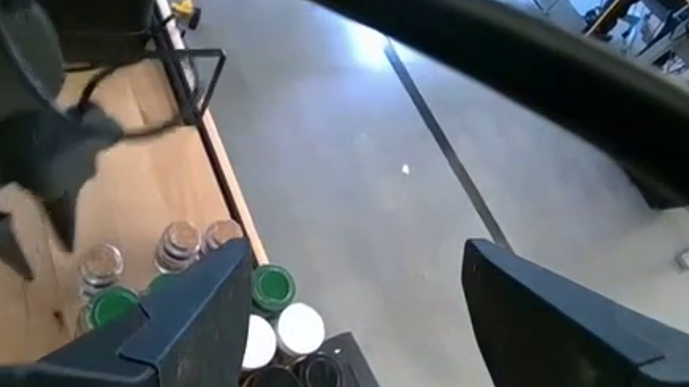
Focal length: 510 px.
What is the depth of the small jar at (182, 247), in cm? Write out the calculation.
True size ≈ 4.4 cm
Opposite edges: (157, 247), (200, 247)
Size in pixels = 200 - 157 = 43 px
Distance = focal length · true size / size in pixels = 510 · 4.4 / 43 = 52.2 cm
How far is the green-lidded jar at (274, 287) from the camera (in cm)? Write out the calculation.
True size ≈ 4.5 cm
Opposite edges: (274, 265), (274, 314)
Size in pixels = 314 - 265 = 49 px
Distance = focal length · true size / size in pixels = 510 · 4.5 / 49 = 46.8 cm
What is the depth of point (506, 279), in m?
0.09
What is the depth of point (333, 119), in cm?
203.9
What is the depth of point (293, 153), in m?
1.86
